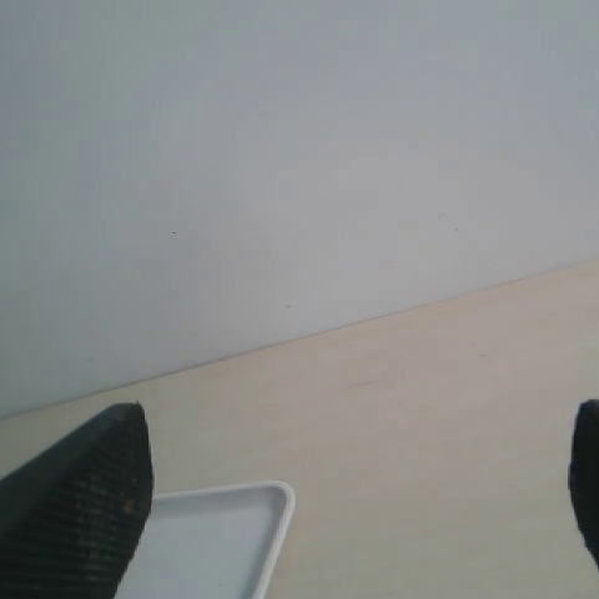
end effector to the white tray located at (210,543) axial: 254 millimetres
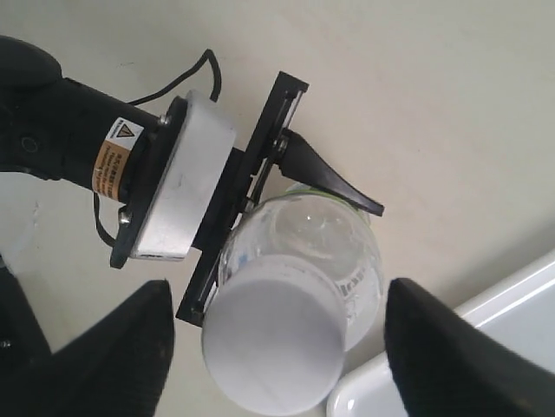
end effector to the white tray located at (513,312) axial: 136 millimetres
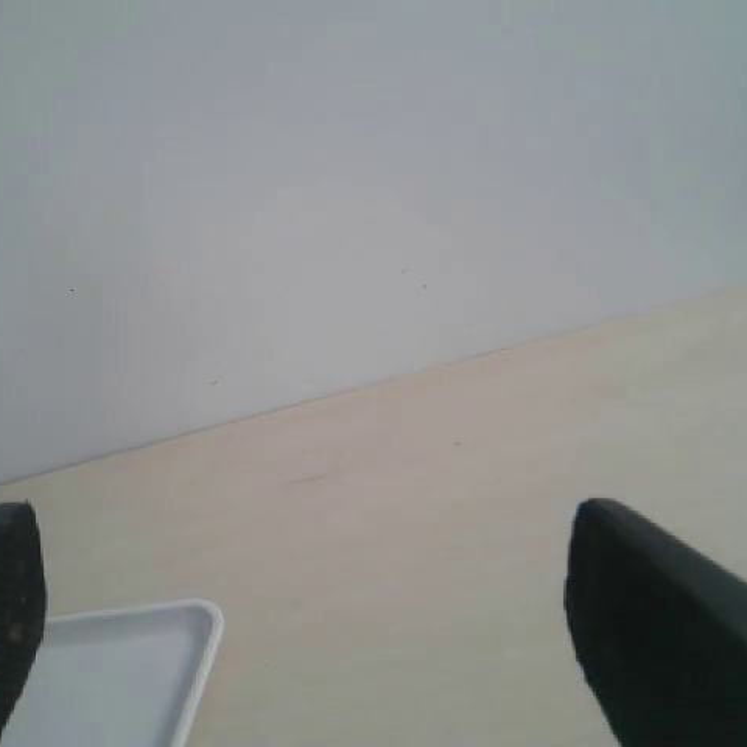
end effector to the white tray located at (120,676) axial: 254 millimetres
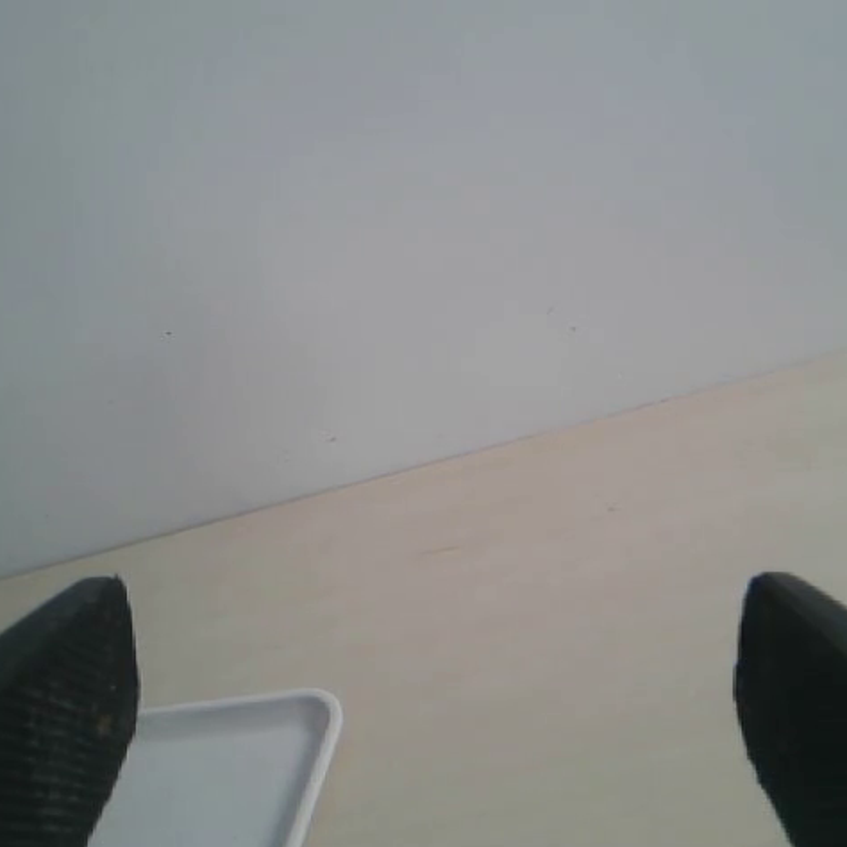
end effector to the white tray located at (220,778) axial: 254 millimetres
